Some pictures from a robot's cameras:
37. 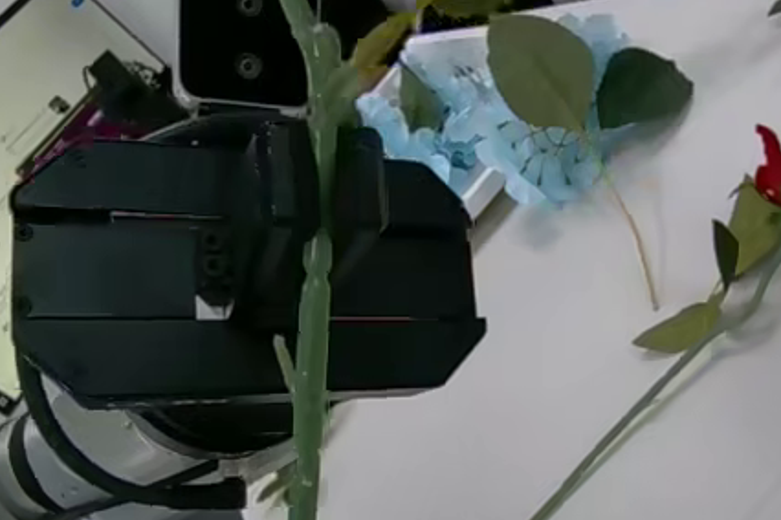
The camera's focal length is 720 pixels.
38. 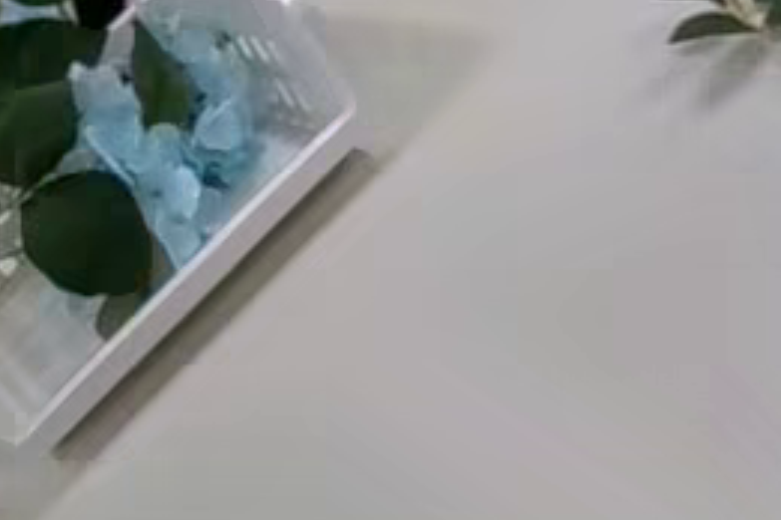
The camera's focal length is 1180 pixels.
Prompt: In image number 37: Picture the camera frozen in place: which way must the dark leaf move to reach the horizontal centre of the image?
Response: left

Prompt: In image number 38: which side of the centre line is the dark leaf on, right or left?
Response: left

